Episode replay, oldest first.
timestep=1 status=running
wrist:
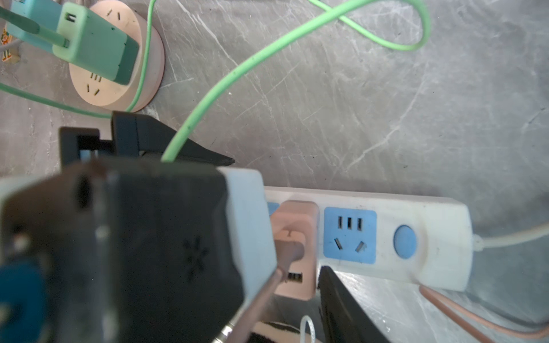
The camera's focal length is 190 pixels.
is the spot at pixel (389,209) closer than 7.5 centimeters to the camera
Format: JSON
{"result": false}
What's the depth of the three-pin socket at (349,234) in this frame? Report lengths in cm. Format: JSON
{"result_cm": 12.9}
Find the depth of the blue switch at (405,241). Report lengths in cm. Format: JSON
{"result_cm": 12.3}
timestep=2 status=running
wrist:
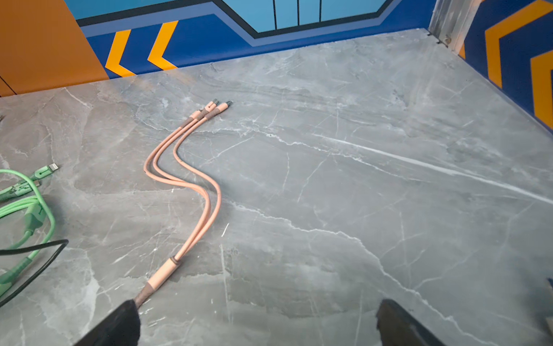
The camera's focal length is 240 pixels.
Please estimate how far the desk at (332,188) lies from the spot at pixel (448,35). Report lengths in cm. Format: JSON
{"result_cm": 36.6}
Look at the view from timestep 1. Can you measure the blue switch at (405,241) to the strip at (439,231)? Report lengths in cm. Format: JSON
{"result_cm": 2.0}
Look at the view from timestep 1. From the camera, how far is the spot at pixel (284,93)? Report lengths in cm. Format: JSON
{"result_cm": 17.5}
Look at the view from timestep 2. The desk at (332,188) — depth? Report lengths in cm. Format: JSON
{"result_cm": 21.0}
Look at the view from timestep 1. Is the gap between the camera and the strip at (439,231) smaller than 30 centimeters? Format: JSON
{"result": true}
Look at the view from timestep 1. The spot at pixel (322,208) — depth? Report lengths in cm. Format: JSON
{"result_cm": 13.5}
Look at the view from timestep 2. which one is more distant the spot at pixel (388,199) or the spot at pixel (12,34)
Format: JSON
{"result": "spot at pixel (12,34)"}
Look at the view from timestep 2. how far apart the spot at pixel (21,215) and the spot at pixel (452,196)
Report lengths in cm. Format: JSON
{"result_cm": 38.6}
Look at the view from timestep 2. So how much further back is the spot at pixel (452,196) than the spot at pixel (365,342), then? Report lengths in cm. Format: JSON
{"result_cm": 5.5}
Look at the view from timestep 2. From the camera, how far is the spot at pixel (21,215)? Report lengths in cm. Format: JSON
{"result_cm": 22.1}
